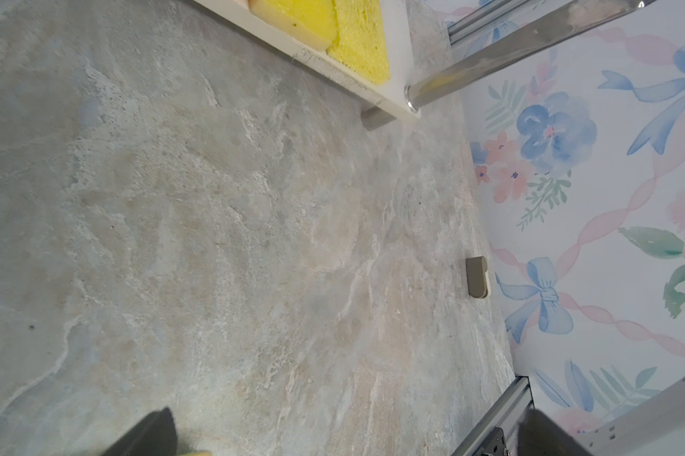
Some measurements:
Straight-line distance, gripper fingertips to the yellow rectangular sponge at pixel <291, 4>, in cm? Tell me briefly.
Roughly 25.3 centimeters.
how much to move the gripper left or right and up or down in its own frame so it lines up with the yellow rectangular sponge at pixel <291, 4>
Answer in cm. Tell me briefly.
You'd move 3.4 centimeters to the left and 10.5 centimeters up.
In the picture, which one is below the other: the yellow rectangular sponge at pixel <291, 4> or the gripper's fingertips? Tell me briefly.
The gripper's fingertips appear below the yellow rectangular sponge at pixel <291, 4> in the picture.
